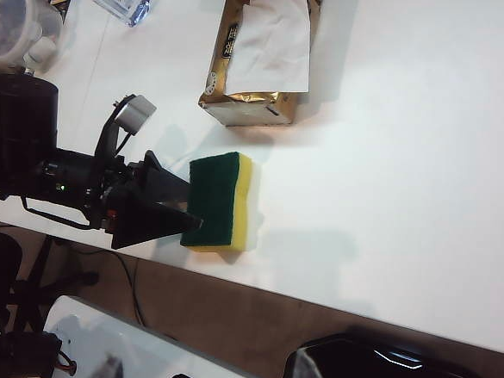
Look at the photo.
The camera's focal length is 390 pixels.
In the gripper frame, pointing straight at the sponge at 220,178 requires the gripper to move down.
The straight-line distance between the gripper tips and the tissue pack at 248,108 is 34.2 cm.
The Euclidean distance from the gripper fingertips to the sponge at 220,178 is 33.7 cm.
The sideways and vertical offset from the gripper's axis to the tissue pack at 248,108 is 0.3 cm right and 4.5 cm down.
